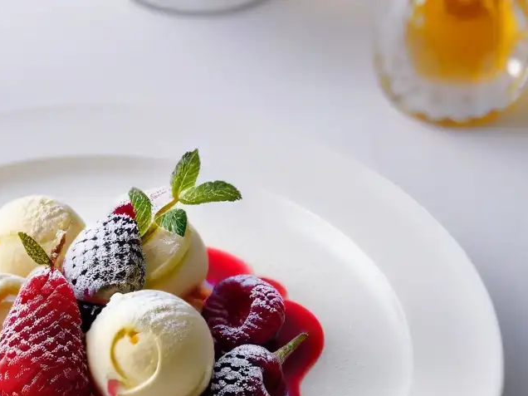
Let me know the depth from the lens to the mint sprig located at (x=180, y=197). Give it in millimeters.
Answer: 510 millimetres
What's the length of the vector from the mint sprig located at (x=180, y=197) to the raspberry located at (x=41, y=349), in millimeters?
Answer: 75 millimetres
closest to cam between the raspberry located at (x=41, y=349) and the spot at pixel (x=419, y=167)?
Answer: the raspberry located at (x=41, y=349)
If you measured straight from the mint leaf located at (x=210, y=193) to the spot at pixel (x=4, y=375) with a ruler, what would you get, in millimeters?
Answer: 87 millimetres
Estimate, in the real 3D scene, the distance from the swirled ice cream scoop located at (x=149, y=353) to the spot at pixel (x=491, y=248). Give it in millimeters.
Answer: 155 millimetres
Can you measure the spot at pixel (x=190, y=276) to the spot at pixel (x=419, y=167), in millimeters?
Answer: 134 millimetres
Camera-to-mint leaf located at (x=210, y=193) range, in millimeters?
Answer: 498 millimetres
